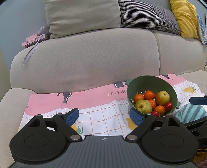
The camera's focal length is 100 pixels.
How far is the beige sofa backrest at (90, 58) from the green colander bowl at (152, 80), in centimeters? Number only. Answer: 29.8
In the actual world, the pink-and-white checked cloth at (98, 113) is how far from the surface at (176, 70), in centimeters? Number only. Answer: 58.7
Along the viewing direction, how far away is the beige sofa backrest at (90, 58), in centimeters? Number only. Answer: 44.8
What's the range from the camera to the surface at (77, 115), in centimeters? Number only. Answer: 12.5
Along the viewing direction, how far away is the surface at (31, 25), in centimeters? Number only. Answer: 45.1
what depth is the green colander bowl at (152, 80) at
I need it in centimeters. Number only. Answer: 37.1
